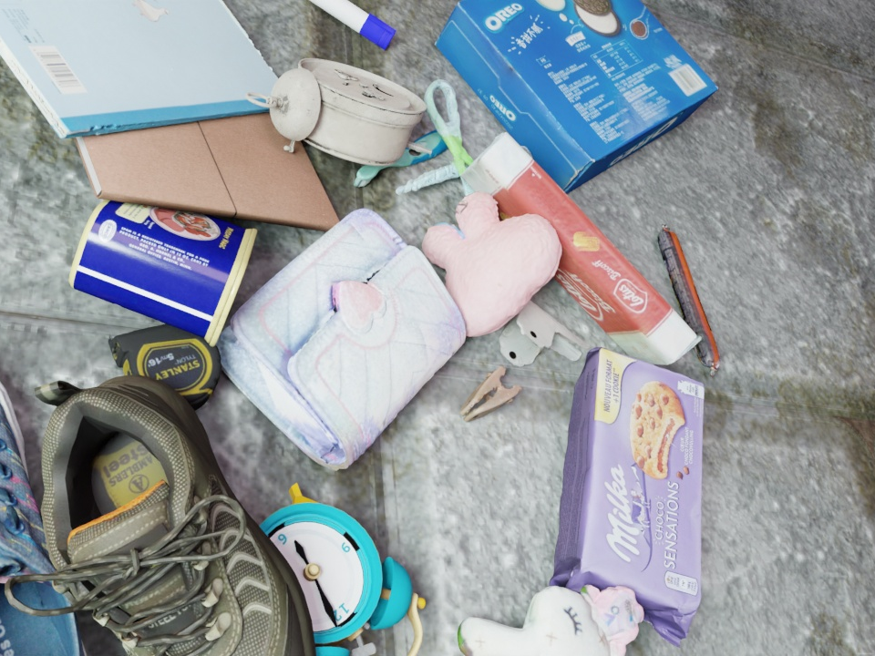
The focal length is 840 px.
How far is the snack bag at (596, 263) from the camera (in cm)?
67.5
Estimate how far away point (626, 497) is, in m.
0.585
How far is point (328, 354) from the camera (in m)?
0.542
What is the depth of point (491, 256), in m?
0.617
